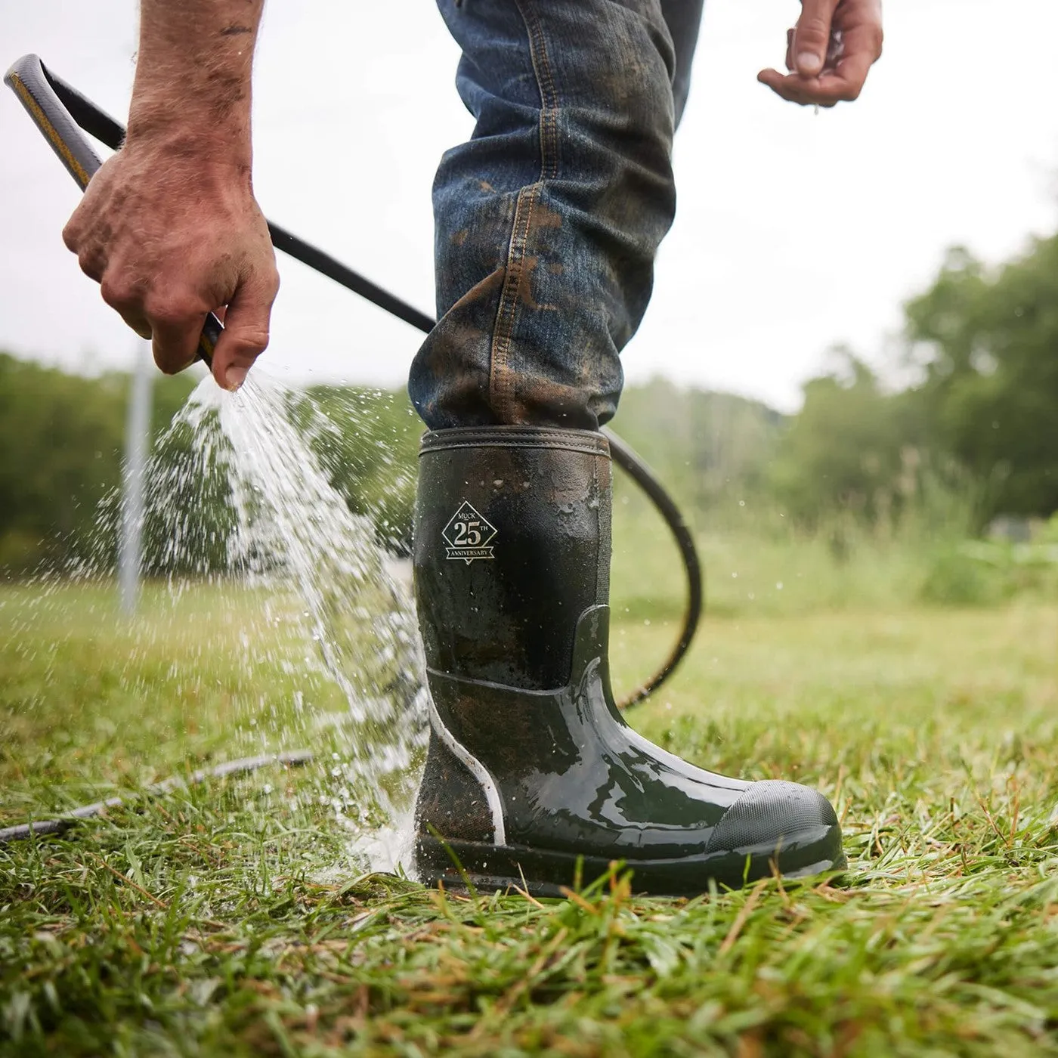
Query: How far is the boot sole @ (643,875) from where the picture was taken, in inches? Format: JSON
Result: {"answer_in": 39.3}
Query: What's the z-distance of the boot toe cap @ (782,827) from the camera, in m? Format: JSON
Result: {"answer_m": 1.003}
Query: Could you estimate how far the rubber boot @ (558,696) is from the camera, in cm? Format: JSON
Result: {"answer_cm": 105.5}
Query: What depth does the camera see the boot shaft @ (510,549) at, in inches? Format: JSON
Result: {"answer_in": 41.4}
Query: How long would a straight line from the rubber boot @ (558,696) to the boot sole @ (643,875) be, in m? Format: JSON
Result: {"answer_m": 0.144}
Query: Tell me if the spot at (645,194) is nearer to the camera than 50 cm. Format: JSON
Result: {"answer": false}
